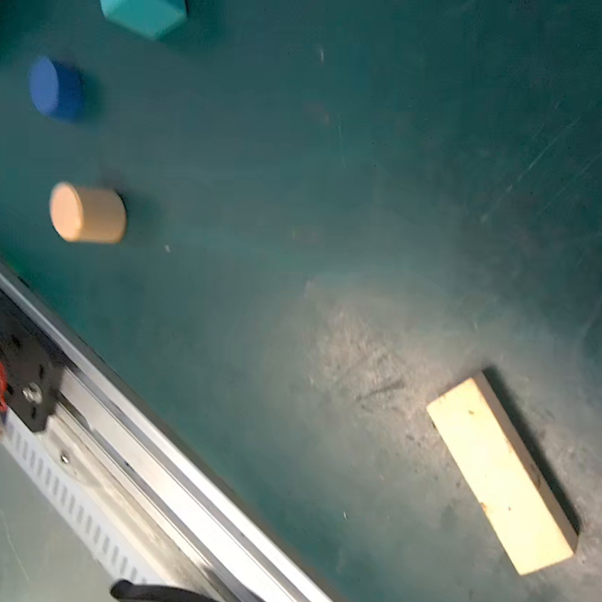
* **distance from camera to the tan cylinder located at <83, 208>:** 0.274 m
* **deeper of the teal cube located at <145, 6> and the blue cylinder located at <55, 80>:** The blue cylinder
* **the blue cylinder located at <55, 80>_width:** 0.035 m
